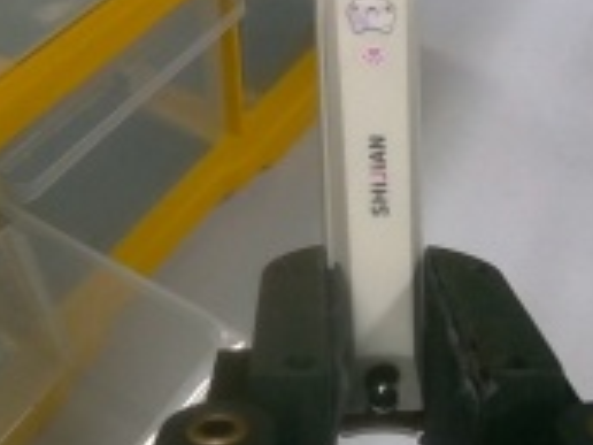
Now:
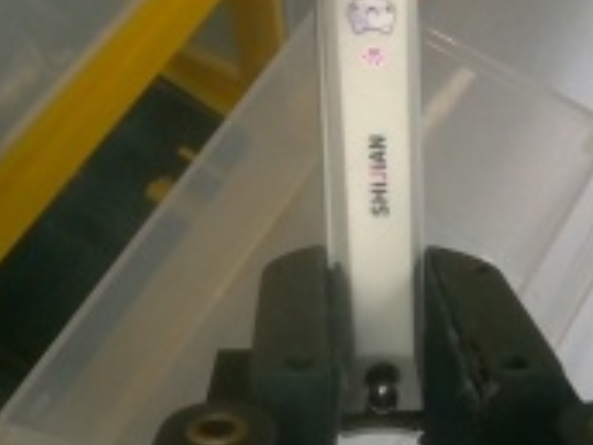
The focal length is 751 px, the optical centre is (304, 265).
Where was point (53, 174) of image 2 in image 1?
out of view
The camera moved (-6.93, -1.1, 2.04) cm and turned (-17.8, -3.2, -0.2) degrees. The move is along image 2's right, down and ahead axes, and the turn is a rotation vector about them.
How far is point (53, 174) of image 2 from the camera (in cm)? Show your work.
Same point in image 1: out of view, so can't triangulate
Estimated depth ≈ 13.6 cm
